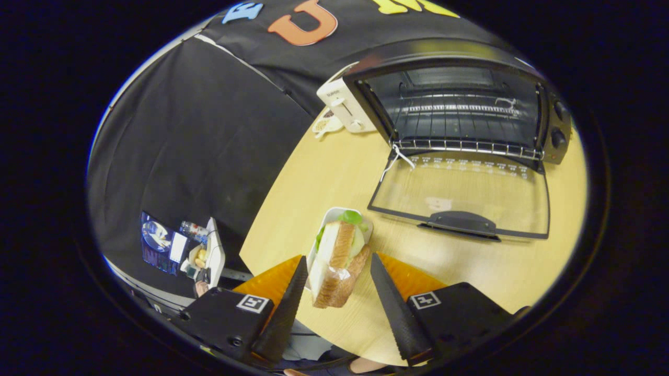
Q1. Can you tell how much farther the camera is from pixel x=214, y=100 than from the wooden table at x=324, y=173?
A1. 8.2 cm.

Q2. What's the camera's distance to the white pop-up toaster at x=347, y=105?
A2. 33.1 cm.

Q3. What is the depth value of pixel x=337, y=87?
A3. 29.4 cm.

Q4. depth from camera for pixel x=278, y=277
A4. 10.3 cm.

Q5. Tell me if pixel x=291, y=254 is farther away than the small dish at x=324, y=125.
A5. Nope.

